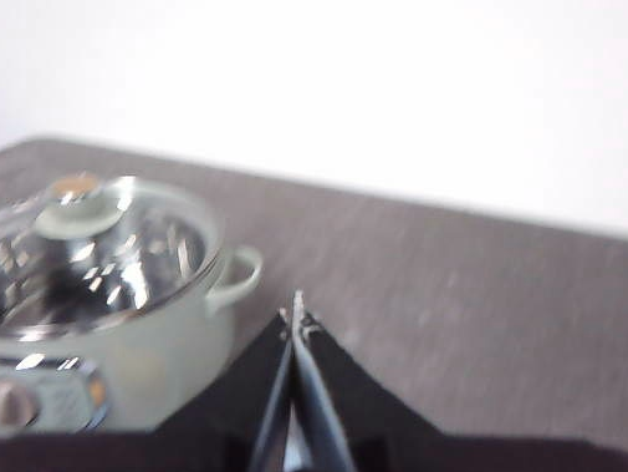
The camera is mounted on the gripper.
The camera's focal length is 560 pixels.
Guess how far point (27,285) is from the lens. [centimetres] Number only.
52.8
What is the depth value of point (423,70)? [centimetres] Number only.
76.8
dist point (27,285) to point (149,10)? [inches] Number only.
20.8
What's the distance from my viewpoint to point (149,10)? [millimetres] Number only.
869
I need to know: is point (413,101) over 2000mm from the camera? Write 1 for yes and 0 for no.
0
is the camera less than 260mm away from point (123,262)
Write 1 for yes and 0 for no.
0
